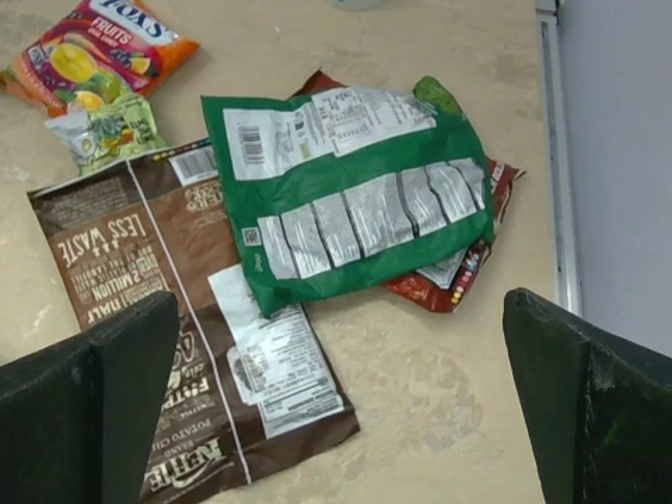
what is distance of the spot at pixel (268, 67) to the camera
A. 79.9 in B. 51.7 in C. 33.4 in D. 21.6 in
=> D
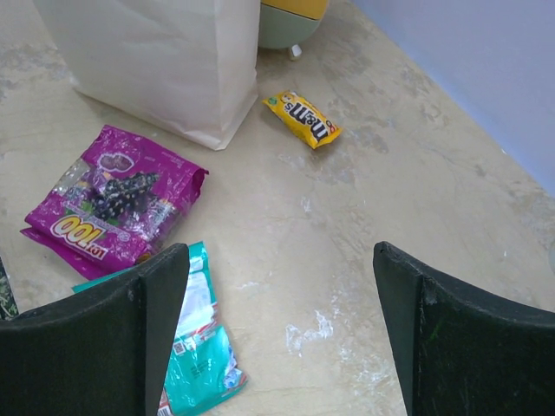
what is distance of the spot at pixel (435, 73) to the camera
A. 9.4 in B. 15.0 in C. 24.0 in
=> C
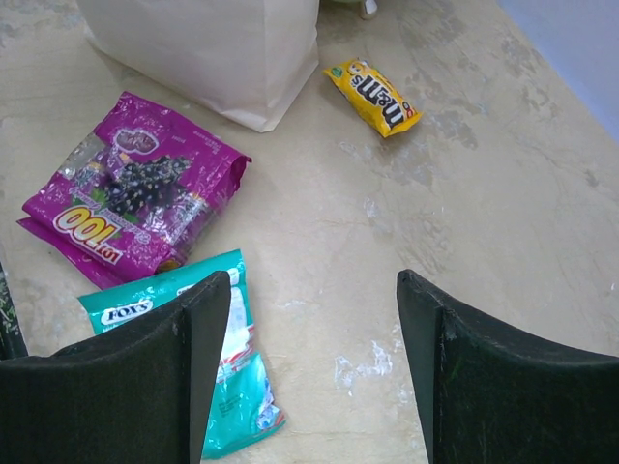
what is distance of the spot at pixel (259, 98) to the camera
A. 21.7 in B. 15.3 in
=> B
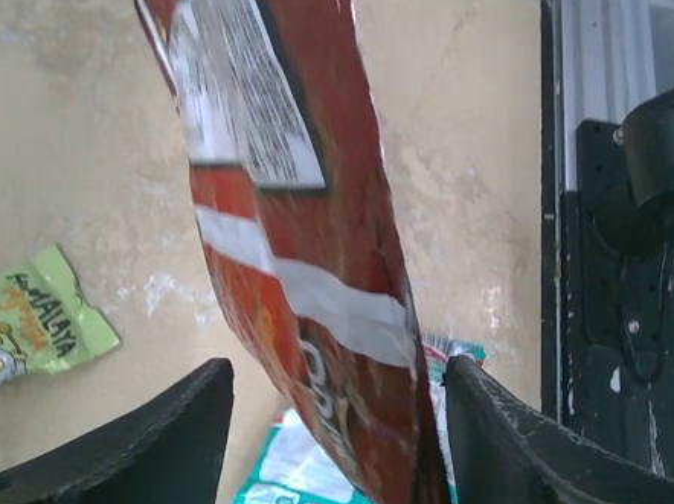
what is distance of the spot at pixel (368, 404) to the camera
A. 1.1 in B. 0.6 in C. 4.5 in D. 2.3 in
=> C
